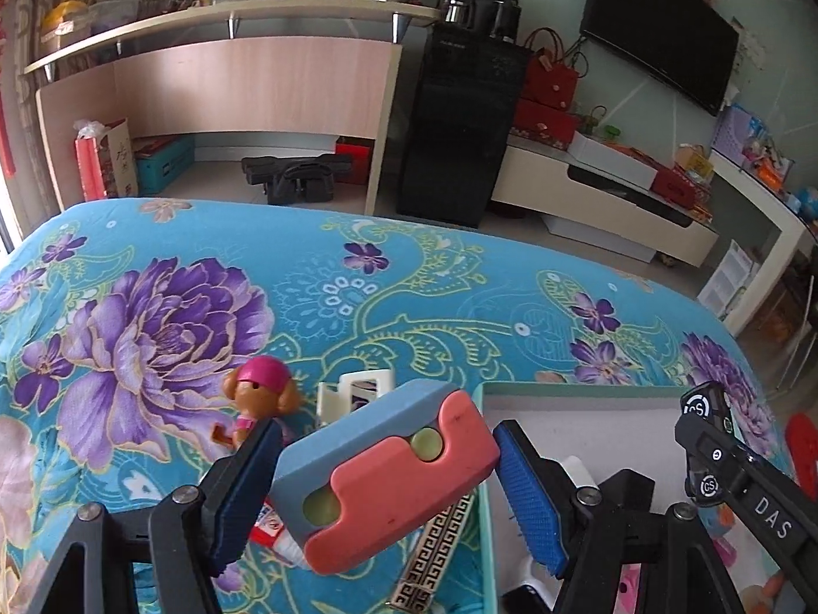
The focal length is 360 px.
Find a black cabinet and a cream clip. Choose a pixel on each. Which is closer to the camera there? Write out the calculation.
Black cabinet: at (459, 131), depth ≈ 104.8 cm
Cream clip: at (357, 391), depth ≈ 21.8 cm
Compare the depths: 21.8 < 104.8
Answer: cream clip
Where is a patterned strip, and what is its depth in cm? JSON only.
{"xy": [430, 558], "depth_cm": 15.9}
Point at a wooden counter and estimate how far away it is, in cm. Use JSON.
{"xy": [237, 72], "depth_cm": 102.1}
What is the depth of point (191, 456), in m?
0.187
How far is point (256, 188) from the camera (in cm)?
125.8
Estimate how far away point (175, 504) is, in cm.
6.3
